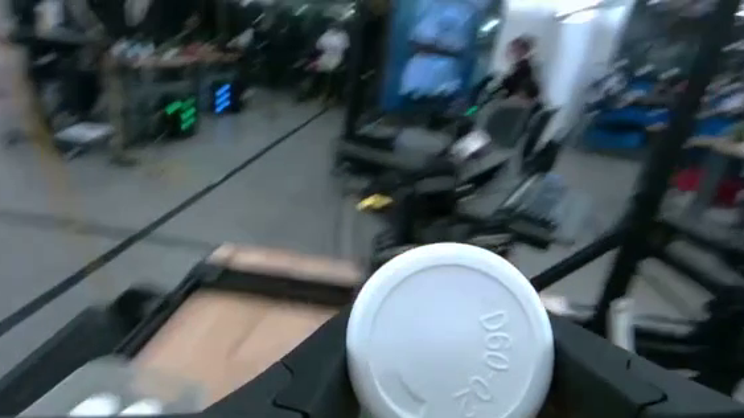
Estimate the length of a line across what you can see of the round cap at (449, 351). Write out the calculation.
Physical size ~ 3.9 cm
Edge pixels: (348, 351), (553, 351)
Apparent size = 553 - 348 = 205 px
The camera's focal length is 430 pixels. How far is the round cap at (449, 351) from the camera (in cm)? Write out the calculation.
Depth = focal length * physical size / apparent size = 430 * 3.9 / 205 = 8.2 cm
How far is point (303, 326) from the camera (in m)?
0.69
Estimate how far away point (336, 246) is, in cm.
291.2
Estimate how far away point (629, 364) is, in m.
0.07
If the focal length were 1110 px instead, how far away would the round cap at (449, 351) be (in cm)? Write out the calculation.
Depth = focal length * physical size / apparent size = 1110 * 3.9 / 205 = 21.1 cm
